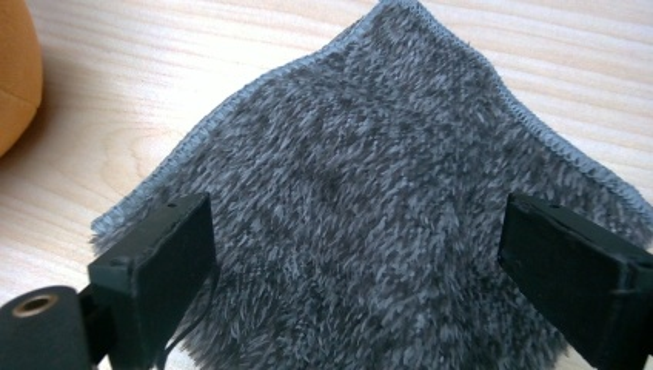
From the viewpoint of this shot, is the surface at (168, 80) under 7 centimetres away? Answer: no
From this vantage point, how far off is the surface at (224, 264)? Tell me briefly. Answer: Around 10.5 centimetres.
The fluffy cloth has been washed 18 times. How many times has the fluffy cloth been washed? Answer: The fluffy cloth has been washed 18 times.
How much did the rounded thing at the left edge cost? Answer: I can't tell its price from the photo.
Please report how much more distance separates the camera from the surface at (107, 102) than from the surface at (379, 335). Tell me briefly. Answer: About 5.0 centimetres further away.
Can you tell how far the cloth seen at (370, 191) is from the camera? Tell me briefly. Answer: 11.4 centimetres, roughly.
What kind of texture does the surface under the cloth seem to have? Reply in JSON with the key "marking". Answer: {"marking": "wood grain"}
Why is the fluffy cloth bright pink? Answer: It isn't pink; the fluffy cloth is dark grey.
